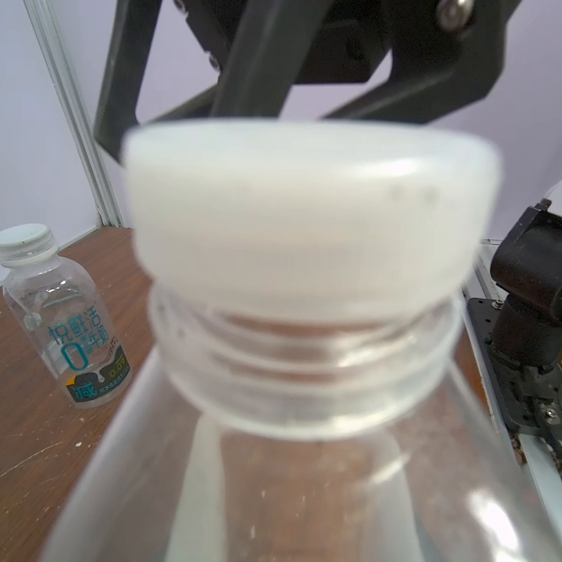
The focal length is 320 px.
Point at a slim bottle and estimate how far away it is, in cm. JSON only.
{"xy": [65, 316], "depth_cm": 26.0}
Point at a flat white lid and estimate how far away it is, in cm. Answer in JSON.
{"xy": [23, 240], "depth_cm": 23.2}
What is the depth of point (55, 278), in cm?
25.4
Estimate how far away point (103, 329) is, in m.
0.290
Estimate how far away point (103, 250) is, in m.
0.591
